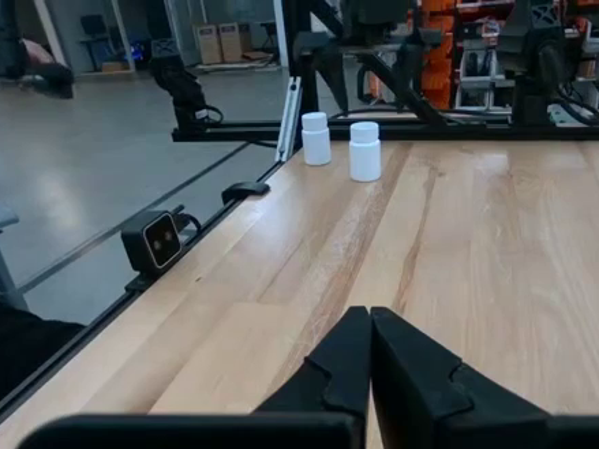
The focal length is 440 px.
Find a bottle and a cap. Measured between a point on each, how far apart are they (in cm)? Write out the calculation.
Bottle: pixel (315, 131), depth: about 63.7 cm
Cap: pixel (364, 130), depth: about 55.9 cm
Difference across the image: about 6.6 cm
Depth difference = 63.7 - 55.9 = 7.8 cm
Distance = sqrt(difference across the image^2 + depth difference^2) = sqrt(6.6^2 + 7.8^2) = 10.2 cm
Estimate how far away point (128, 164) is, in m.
3.273
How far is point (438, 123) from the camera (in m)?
0.712
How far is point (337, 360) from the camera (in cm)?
7.4
